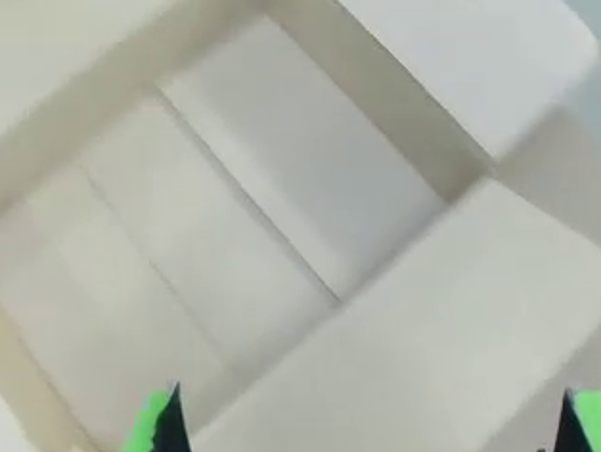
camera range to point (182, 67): 0.591 meters.
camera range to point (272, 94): 0.577 meters.
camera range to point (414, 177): 0.550 meters.
